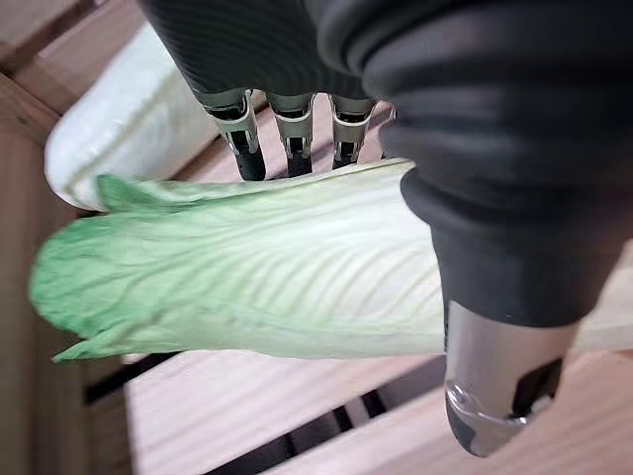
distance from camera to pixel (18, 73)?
That's 11.4 inches.
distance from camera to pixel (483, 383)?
That's 2.8 inches.
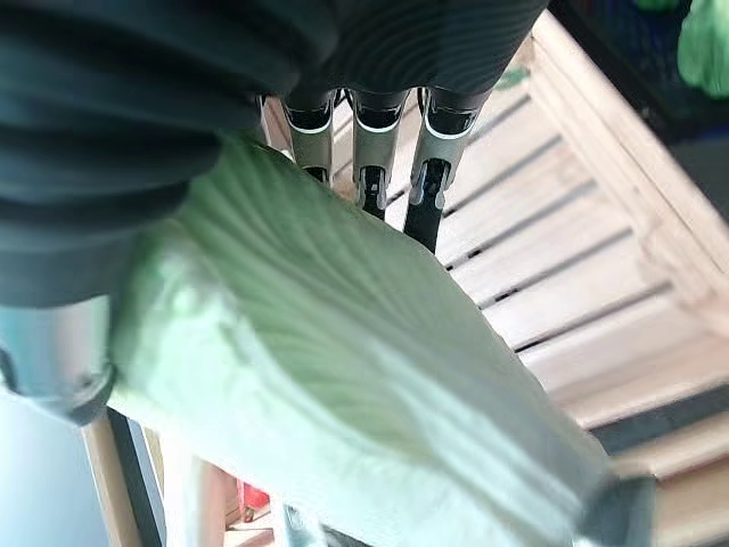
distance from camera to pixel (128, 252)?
That's 2.6 inches.
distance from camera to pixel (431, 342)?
That's 4.1 inches.
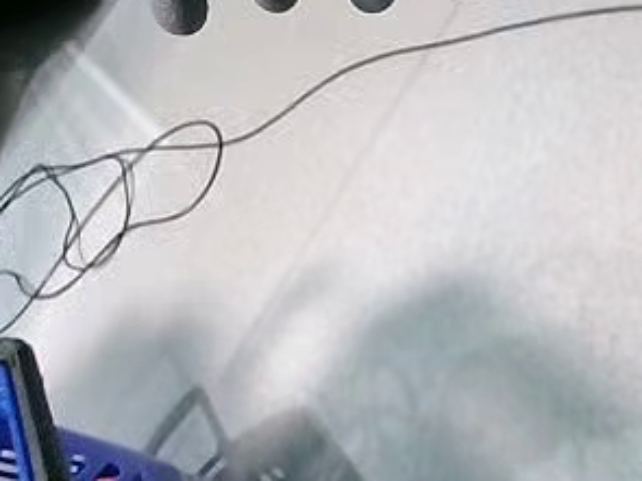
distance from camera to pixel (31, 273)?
That's 55.2 inches.
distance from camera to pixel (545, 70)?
That's 29.6 inches.
